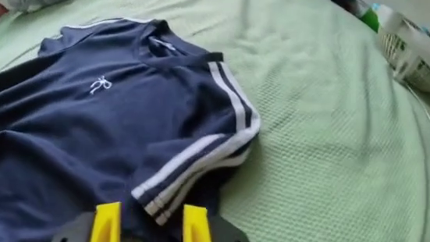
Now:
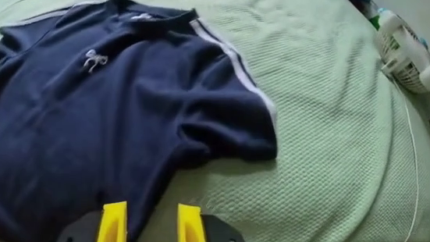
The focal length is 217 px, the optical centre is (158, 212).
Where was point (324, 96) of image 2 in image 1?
[348, 136]
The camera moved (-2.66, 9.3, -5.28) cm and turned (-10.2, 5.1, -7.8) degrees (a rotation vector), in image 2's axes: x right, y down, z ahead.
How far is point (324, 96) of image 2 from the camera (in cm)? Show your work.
Match in image 1: (348, 136)
Lens distortion: too large to triangulate
Depth by eye ≈ 29.1 cm
